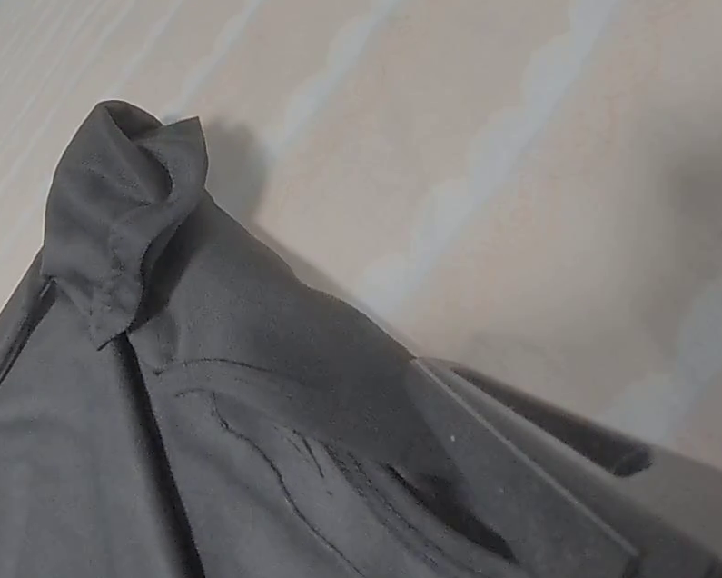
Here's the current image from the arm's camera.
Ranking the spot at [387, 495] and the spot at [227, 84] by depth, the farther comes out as the spot at [227, 84].
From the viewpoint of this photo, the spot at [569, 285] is 0.128m away.
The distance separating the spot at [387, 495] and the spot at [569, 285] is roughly 0.071m.
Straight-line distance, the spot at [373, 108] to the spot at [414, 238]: 0.051m.
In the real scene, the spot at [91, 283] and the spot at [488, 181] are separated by 0.150m, point to point.
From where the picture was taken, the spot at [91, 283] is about 0.170m away.
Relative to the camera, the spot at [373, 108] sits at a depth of 0.164m.
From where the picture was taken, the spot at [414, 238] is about 0.149m away.
